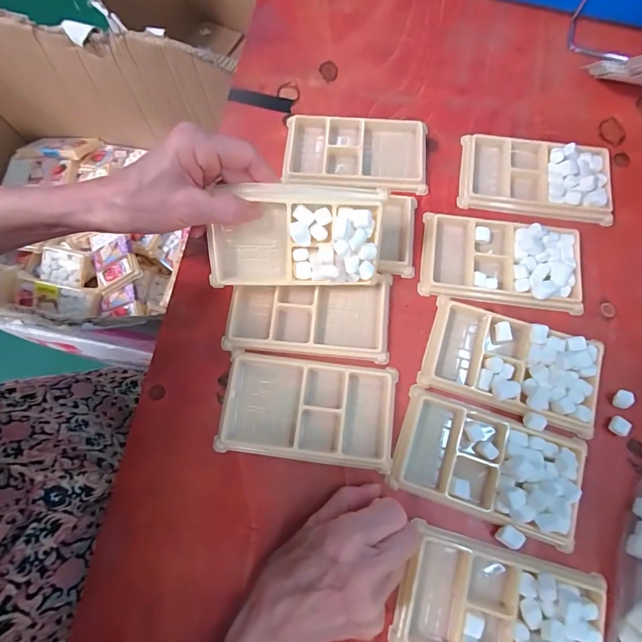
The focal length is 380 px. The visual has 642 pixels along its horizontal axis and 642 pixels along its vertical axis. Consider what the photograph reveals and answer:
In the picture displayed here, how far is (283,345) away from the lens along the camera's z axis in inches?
12.41

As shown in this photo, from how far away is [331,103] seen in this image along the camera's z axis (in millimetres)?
400

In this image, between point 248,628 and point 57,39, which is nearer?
point 248,628

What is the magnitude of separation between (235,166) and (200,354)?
0.154m

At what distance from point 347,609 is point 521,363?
0.215 metres

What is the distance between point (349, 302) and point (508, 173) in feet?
0.646

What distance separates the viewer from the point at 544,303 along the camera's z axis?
0.328 meters

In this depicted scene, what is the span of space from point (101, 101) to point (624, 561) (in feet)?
2.868

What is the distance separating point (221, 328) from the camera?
336 millimetres

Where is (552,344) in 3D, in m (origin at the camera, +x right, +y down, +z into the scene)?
(0.184, 0.019, 0.306)

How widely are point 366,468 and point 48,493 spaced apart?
0.240 m

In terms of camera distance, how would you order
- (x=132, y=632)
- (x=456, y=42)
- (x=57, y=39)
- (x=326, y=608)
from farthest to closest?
(x=57, y=39) → (x=456, y=42) → (x=132, y=632) → (x=326, y=608)

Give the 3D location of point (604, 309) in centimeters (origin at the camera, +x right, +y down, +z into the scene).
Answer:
(24.5, -1.0, 33.3)

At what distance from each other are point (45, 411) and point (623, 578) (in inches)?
18.93

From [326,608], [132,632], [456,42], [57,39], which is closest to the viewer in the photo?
[326,608]

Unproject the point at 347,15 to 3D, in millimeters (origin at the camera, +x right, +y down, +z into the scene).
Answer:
(30, -346, 435)

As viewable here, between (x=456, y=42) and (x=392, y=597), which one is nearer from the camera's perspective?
(x=392, y=597)

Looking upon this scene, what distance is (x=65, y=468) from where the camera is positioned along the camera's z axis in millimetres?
315

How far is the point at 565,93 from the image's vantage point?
0.401m

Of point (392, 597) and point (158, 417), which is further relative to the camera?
point (158, 417)

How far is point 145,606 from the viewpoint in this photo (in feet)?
0.882

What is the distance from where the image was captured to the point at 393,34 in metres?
0.429

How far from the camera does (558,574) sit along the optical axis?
0.268m
